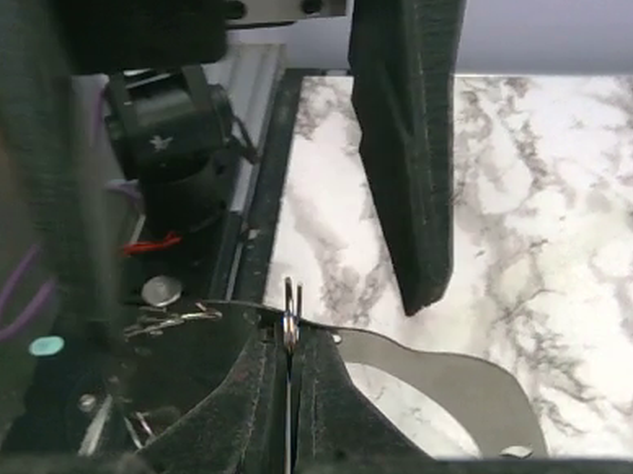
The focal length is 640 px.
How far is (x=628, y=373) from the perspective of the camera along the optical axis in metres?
0.423

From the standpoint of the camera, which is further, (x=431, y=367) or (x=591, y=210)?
(x=591, y=210)

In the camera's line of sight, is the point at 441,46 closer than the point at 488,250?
Yes

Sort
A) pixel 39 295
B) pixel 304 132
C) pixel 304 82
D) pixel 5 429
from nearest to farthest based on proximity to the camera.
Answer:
pixel 5 429
pixel 39 295
pixel 304 132
pixel 304 82

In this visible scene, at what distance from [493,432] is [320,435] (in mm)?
348

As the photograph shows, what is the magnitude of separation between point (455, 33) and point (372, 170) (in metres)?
0.038

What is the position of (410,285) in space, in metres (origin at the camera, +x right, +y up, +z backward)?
(0.019, -0.010, -0.127)

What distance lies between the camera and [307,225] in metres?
0.544

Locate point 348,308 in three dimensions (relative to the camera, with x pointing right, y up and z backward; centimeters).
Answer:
(2.4, -5.4, -47.8)

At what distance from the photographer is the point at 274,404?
0.317 ft

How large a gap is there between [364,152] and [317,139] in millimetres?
482

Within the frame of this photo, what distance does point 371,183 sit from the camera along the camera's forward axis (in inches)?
5.81

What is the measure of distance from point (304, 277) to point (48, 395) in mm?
203

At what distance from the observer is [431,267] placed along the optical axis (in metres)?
0.120

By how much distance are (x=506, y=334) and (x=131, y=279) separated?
289 millimetres

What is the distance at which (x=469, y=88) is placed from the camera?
0.675m

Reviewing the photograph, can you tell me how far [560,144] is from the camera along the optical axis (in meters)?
0.602

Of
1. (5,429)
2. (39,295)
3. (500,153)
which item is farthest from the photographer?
(500,153)

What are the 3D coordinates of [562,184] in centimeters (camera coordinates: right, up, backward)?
(21.6, 4.6, -56.1)

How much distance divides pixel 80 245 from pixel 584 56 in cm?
73.8

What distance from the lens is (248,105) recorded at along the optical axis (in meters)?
0.669

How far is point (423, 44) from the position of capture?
0.115 metres

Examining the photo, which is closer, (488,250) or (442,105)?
(442,105)
